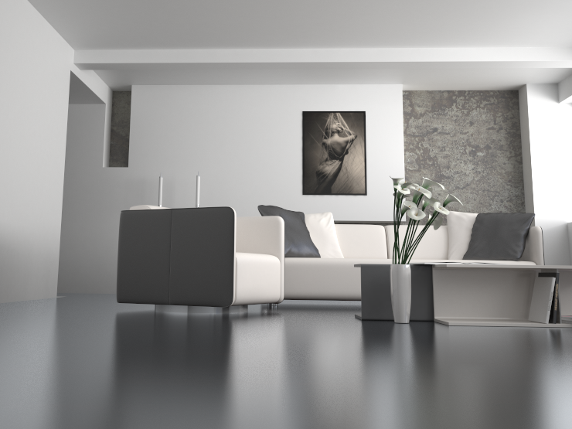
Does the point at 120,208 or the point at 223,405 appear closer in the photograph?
the point at 223,405

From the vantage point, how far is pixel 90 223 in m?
7.95

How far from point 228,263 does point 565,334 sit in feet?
6.19

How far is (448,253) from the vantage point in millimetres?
6054

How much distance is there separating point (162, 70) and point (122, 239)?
11.5 ft

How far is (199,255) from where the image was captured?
168 inches

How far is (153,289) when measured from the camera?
14.4 feet

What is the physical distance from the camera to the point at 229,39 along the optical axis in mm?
6505

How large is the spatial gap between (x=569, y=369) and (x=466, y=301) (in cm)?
196

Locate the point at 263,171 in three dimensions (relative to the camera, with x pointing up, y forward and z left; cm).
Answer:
(50, 801, 26)

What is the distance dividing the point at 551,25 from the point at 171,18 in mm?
3423

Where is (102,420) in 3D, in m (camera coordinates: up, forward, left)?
(-0.35, 1.17, 0.31)

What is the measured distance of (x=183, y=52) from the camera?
678cm

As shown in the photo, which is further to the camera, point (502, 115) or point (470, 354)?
point (502, 115)

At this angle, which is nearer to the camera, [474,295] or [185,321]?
[185,321]

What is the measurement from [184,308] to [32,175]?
2.26m

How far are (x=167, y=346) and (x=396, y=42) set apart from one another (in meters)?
4.99

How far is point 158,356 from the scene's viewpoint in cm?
207

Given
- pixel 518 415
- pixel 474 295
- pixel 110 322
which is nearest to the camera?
pixel 518 415

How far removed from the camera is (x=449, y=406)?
1388mm

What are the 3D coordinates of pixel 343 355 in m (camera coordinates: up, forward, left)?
(-0.44, 2.19, -0.18)

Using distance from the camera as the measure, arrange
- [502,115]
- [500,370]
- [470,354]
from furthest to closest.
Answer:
[502,115]
[470,354]
[500,370]

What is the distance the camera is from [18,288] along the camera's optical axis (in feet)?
18.2
